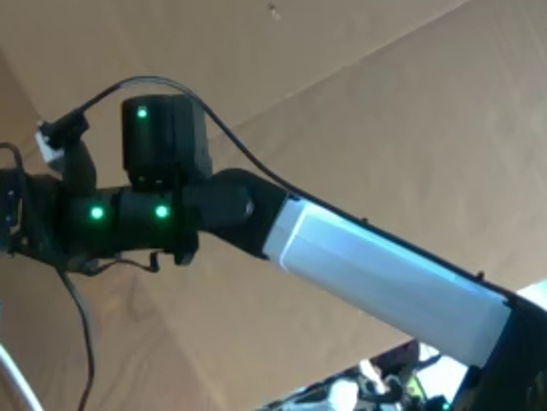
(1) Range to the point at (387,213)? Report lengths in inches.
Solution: 36.8 inches
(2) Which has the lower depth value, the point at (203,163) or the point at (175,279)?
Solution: The point at (203,163)
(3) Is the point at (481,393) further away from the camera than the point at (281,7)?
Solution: No
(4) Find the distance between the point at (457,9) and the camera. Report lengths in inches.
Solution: 33.4 inches
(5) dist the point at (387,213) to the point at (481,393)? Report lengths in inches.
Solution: 19.8 inches
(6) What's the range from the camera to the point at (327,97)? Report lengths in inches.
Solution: 34.9 inches
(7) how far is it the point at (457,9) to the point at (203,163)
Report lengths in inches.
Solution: 18.7 inches
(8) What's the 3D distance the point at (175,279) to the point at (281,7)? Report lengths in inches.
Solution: 16.8 inches
